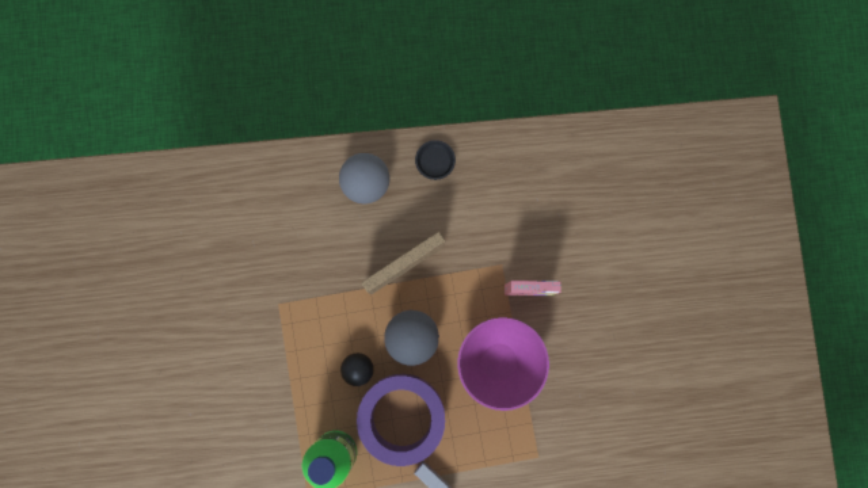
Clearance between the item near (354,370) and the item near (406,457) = 0.8 cm
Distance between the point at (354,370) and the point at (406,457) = 12.4 cm
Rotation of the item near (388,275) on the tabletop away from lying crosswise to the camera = 34°
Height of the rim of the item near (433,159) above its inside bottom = 0.8 cm
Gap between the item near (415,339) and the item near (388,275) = 4.2 cm
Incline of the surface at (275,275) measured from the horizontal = 0°
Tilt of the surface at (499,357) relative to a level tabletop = 0°
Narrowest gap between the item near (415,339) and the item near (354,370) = 2.6 cm
